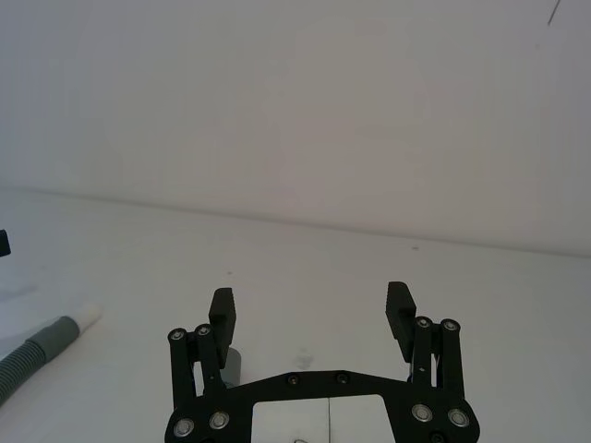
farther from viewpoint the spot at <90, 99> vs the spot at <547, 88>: The spot at <90, 99>
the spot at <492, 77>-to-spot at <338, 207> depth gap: 125 mm
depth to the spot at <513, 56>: 450 mm
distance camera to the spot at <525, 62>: 451 mm
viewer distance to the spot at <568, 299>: 452 mm
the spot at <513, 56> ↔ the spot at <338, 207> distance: 309 mm
